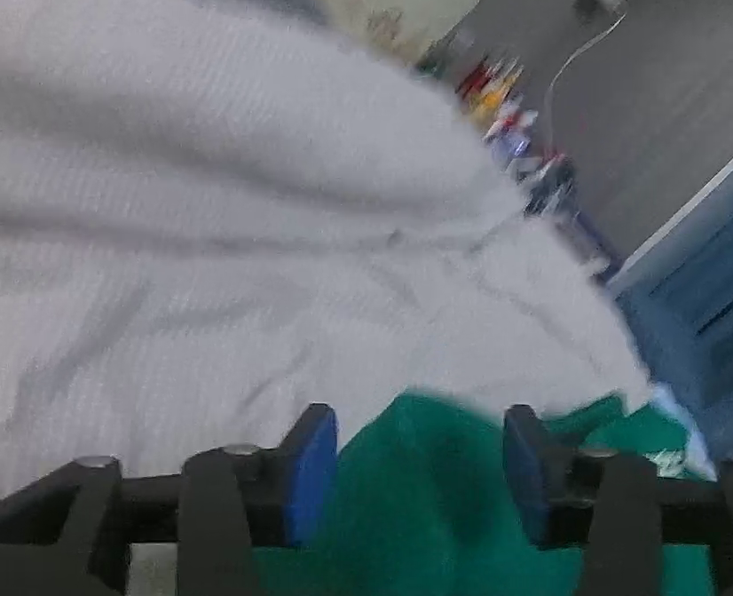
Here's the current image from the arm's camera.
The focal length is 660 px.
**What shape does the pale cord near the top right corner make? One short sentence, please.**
It makes a long, gentle curve.

**Roughly how far is pixel (46, 350) from the rumpled white blanket located at (66, 194) in the actual scene?**
About 3.8 inches.

**Depth comparison between pixel (46, 350) and pixel (712, 244): which is farther?**
Pixel (712, 244).

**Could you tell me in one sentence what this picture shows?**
A gripper's two dark fingers reach toward a green piece of cloth lying on a rumpled whitish blanket, with a blurry cluster of colourful items and a blue area beyond the blanket's edge.

**If I'm looking through this camera, how far away is the rumpled white blanket located at (66, 194)?**
About 13.0 inches.

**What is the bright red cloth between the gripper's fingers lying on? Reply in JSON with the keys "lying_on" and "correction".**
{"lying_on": "a rumpled whitish blanket", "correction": "The cloth between the fingers is green, not bright red."}

